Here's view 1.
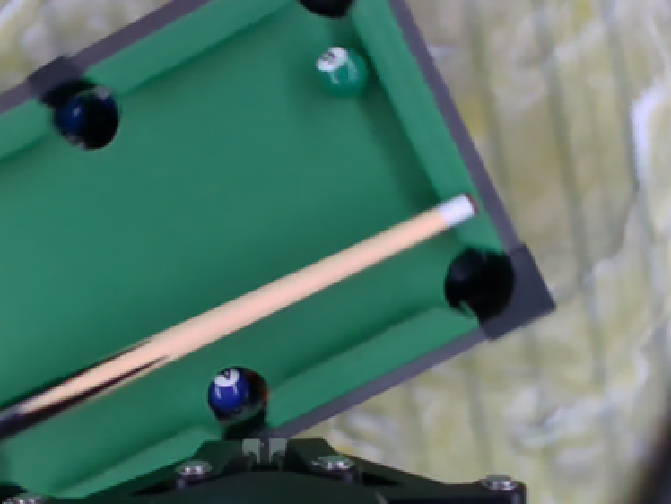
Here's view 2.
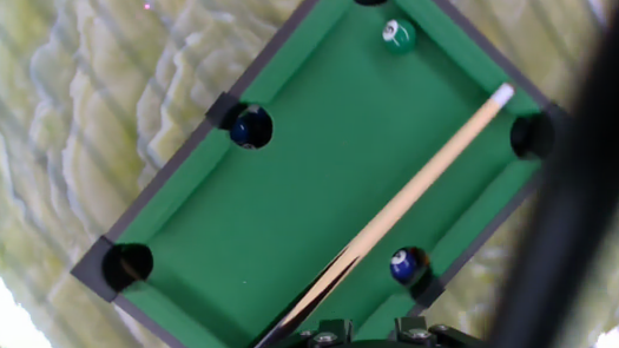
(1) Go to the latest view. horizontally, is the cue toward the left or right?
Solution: Right
